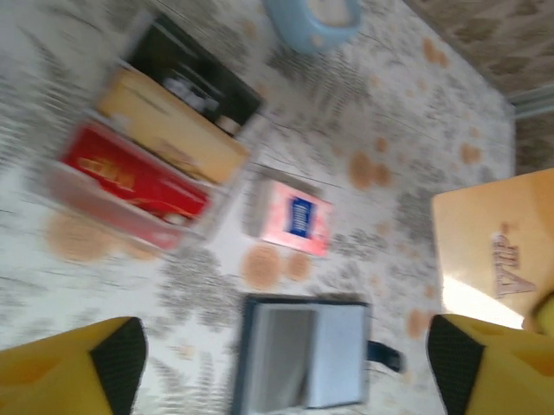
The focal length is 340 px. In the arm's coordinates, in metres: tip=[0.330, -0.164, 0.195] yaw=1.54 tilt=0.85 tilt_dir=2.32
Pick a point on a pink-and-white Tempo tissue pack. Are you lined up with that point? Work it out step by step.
Pink-and-white Tempo tissue pack: at (297, 218)
Spot straight below the gripper: (122, 281)
Offset right in the image ≈ 0.135 m
Offset up in the image ≈ 0.047 m
Image right, in the arm's axes = (cos(yaw), sin(yaw)) = (cos(1.54), sin(1.54)) = (0.031, 1.000)
Image up, in the arm's axes = (-sin(yaw), cos(yaw)) = (-1.000, 0.031)
Move = offset right × image right + offset up × image up = 0.135 × (0.031, 1.000) + 0.047 × (-1.000, 0.031) = (-0.043, 0.136) m
Target = tip + move = (0.330, -0.164) + (-0.043, 0.136) = (0.287, -0.028) m
Distance to move = √((-0.043)² + 0.136²) = 0.143 m
Lined up (within 0.02 m)? 0.143 ≥ 0.02, so no
